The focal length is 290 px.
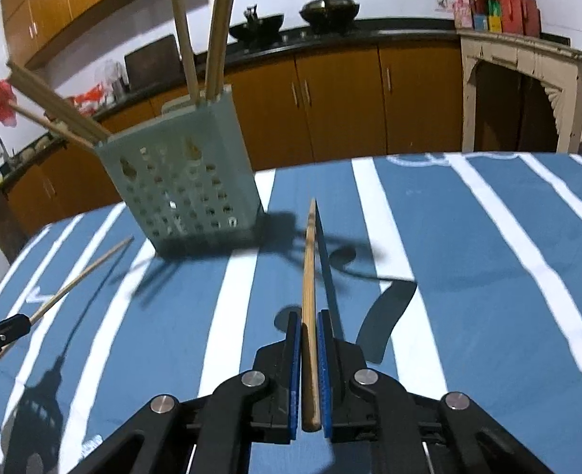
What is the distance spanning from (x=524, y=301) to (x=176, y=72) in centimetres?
209.7

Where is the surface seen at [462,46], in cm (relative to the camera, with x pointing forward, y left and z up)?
(96.4, -75.7, 88.0)

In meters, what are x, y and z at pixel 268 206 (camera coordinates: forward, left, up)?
(0.339, 0.026, 0.035)

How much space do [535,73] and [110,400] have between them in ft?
3.67

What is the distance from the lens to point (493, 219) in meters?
0.24

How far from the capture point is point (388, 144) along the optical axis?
1398 mm

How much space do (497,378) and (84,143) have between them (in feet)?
1.23

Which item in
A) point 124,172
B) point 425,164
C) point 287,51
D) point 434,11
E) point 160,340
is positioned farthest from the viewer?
point 434,11

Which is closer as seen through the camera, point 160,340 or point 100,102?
point 160,340

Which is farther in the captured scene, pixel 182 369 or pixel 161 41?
pixel 161 41

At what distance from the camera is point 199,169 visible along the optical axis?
0.23 m

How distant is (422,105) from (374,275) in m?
1.34

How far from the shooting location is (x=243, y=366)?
7.37 inches

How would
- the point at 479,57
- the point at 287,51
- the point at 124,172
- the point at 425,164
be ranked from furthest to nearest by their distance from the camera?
the point at 287,51 > the point at 479,57 > the point at 425,164 > the point at 124,172

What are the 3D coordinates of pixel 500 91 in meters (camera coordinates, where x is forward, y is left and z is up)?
(1.092, -1.059, 0.765)

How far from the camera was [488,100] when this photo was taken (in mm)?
1140

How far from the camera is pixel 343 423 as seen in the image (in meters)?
0.06

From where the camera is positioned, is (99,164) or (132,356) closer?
(132,356)

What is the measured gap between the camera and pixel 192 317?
0.760 feet

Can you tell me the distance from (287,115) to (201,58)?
874mm

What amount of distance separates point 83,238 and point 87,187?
162.1 cm

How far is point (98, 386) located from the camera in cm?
18.7

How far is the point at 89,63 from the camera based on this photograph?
159.0cm
